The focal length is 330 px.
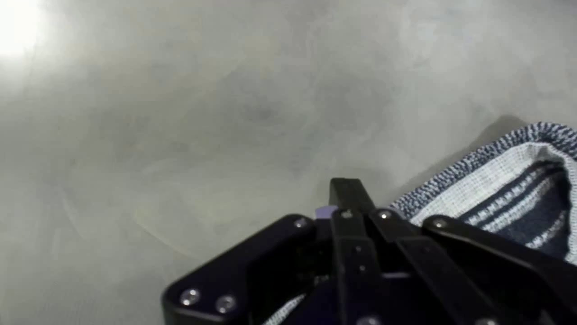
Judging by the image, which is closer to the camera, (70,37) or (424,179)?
(70,37)

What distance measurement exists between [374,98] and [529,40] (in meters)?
0.124

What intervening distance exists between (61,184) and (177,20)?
0.100m

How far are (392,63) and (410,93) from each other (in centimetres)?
2.1

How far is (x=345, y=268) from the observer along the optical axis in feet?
0.294

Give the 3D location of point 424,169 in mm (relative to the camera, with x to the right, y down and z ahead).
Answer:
(80, 3, 193)

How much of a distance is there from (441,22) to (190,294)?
0.213 metres

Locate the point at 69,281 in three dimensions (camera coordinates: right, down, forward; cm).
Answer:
(-9.9, 5.3, 15.1)

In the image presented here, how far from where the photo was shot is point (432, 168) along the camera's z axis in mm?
194

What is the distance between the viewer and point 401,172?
190mm

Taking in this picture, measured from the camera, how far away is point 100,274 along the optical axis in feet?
0.503

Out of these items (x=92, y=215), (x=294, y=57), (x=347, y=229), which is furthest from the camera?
(x=294, y=57)

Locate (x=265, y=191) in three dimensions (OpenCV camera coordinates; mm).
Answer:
(-12, 14, 173)

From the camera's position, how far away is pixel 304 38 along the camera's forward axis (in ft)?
0.620

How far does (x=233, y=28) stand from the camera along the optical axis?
0.181 metres

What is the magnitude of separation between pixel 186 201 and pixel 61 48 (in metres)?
0.096

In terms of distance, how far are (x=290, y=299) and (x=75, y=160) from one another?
0.121m

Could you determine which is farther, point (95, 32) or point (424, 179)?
point (424, 179)

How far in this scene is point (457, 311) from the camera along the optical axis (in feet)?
0.240

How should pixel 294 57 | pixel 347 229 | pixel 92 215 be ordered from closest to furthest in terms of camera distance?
1. pixel 347 229
2. pixel 92 215
3. pixel 294 57

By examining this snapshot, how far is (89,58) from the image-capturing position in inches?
6.48

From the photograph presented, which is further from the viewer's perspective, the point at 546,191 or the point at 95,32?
the point at 546,191

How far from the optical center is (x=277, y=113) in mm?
180
